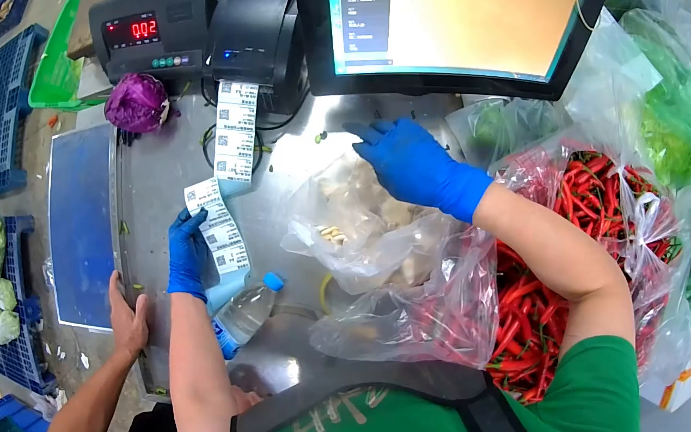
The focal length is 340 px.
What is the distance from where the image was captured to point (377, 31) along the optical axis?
37.3cm

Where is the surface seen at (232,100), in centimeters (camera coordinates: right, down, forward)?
(-16.5, -17.3, 45.8)

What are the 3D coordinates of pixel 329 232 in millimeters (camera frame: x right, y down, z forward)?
(-21, 20, 425)

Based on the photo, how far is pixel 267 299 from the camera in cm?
52.0

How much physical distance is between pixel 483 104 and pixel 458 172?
21.4 cm

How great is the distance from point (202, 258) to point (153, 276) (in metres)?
0.127

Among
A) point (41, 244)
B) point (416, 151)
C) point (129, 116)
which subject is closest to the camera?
point (416, 151)

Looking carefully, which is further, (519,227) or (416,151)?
(416,151)

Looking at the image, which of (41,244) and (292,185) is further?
(41,244)

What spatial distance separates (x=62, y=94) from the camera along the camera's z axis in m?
1.109

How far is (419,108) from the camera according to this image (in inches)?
21.62

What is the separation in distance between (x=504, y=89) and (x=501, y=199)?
0.262m

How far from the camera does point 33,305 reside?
4.030 feet

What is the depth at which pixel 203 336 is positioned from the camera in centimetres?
41.1

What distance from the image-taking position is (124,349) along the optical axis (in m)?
0.464

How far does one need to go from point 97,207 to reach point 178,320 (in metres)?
0.598

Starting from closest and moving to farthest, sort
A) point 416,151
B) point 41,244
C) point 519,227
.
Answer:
point 519,227 < point 416,151 < point 41,244

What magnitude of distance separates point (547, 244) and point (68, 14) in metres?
2.058

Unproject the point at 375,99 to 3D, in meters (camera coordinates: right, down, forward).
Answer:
(0.052, -0.198, 0.544)

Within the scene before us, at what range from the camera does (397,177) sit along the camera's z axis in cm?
36.7

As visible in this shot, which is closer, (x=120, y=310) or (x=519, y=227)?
(x=519, y=227)

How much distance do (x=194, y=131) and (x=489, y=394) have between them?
58.1cm

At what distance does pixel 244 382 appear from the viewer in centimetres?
55.2
